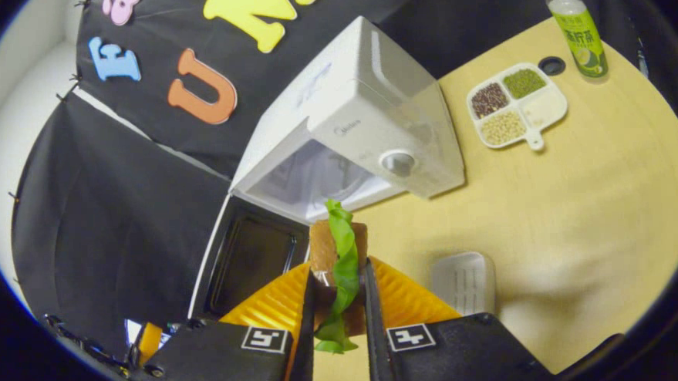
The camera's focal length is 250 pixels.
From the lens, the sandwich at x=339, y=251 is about 129 millimetres away.
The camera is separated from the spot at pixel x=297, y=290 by 112 millimetres.
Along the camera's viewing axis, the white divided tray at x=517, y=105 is 303 millimetres out.
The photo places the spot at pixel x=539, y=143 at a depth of 256 millimetres.
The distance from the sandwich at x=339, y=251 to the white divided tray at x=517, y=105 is 388 millimetres.
